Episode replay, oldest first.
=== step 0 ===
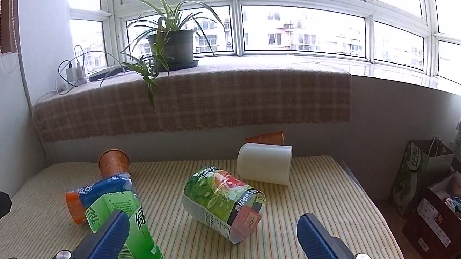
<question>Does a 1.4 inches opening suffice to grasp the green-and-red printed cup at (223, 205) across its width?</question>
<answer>no</answer>
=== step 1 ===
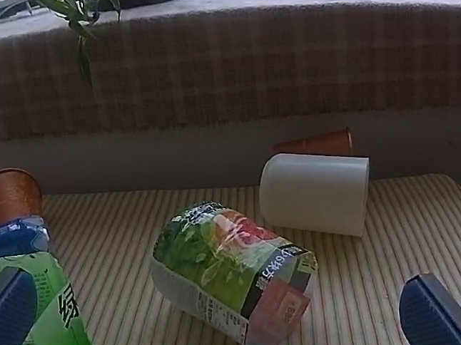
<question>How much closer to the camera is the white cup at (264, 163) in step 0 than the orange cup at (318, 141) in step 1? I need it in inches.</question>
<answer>3.2</answer>
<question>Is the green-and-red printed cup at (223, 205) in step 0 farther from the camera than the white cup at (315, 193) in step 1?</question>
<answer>no</answer>
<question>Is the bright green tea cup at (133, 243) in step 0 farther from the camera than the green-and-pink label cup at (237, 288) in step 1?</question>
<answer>no</answer>
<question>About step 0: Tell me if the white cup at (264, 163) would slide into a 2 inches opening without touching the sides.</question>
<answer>no</answer>
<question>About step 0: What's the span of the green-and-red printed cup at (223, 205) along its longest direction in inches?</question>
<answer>4.6</answer>
